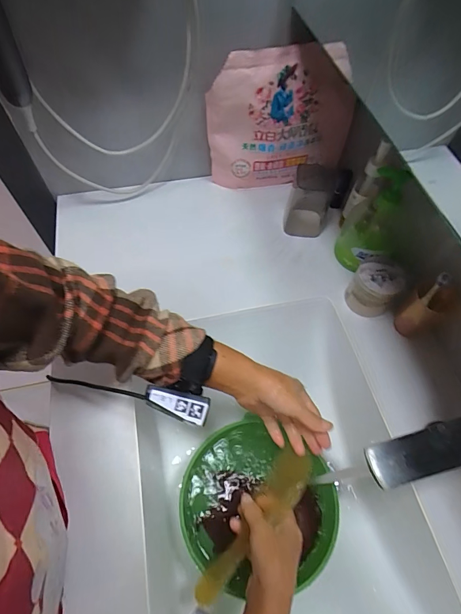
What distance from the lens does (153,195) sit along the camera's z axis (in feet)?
2.07

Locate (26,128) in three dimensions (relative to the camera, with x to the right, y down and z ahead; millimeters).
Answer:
(-274, -241, 464)

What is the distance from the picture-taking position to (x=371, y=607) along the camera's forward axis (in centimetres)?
41.6

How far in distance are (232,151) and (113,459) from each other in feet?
1.62

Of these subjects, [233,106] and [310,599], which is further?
[233,106]

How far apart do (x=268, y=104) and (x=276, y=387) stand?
1.356ft

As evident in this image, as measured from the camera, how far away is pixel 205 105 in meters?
0.52

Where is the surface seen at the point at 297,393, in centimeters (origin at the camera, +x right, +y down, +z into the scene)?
(7.7, 10.0, 40.1)

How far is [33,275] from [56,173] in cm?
38.8

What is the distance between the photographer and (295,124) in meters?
0.55

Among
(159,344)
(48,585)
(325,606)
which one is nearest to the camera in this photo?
(48,585)

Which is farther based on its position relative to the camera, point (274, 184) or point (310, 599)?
point (274, 184)

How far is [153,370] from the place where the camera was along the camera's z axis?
351 mm

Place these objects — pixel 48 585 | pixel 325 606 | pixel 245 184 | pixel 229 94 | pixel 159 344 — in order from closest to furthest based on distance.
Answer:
pixel 48 585, pixel 159 344, pixel 325 606, pixel 229 94, pixel 245 184

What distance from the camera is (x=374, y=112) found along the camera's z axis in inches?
22.33

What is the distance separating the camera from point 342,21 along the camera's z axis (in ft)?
1.90

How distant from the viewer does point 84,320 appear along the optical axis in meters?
0.31

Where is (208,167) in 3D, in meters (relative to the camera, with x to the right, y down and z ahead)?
(-0.041, -0.259, 0.642)

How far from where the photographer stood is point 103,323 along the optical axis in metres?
0.32

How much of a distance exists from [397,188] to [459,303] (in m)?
0.17

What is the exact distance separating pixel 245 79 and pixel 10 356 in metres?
0.46

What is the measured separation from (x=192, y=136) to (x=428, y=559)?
0.68 meters

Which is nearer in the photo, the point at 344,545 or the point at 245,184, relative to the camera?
the point at 344,545
